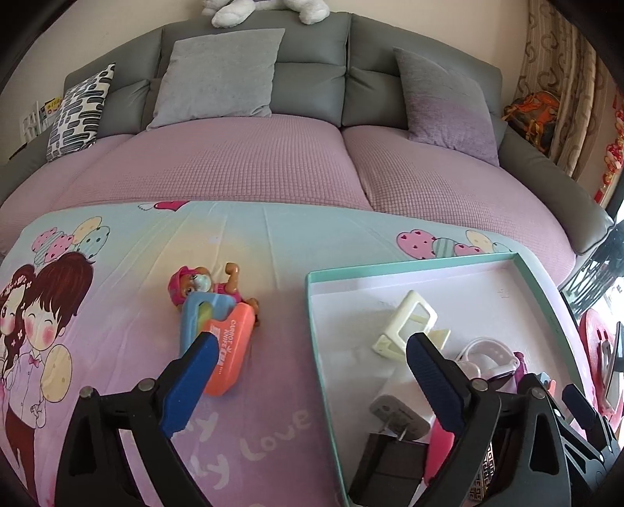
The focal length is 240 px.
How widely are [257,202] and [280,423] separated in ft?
0.931

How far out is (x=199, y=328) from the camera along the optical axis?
0.147 metres

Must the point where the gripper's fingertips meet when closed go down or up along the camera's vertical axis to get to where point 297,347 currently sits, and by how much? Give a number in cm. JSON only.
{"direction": "down", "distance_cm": 2.7}

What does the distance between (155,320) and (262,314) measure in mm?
99

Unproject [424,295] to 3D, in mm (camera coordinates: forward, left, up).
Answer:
(218, -113, -27)

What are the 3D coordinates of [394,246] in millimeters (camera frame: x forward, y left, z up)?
(264, -96, 26)

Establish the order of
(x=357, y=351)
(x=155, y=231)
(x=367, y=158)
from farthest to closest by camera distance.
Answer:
1. (x=367, y=158)
2. (x=155, y=231)
3. (x=357, y=351)

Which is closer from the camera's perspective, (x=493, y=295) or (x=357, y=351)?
(x=357, y=351)

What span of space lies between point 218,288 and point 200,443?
0.122m

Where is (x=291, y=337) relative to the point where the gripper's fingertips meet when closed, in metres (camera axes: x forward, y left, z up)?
(0.055, 0.015, -0.020)

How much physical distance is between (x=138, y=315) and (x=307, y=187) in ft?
0.966

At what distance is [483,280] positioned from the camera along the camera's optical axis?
9.34 inches

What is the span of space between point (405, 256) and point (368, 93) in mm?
719

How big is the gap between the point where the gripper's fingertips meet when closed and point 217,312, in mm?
66

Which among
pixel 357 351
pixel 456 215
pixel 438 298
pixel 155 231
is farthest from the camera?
pixel 456 215

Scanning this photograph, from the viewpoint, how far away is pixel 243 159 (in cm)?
38.9

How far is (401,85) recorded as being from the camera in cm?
62.6

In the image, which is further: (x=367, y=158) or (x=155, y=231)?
(x=367, y=158)

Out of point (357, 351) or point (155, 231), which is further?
point (155, 231)

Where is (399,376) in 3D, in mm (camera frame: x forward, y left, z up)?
(139, -58, -71)

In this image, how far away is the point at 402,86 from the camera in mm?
589

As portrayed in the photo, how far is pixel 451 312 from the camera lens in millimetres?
206

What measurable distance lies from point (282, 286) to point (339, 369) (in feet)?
0.292

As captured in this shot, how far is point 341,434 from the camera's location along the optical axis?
136 millimetres

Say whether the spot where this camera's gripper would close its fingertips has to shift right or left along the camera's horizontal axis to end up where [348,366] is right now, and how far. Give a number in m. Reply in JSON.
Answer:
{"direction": "right", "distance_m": 0.029}

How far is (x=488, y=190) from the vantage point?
0.441m

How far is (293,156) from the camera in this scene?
41.6cm
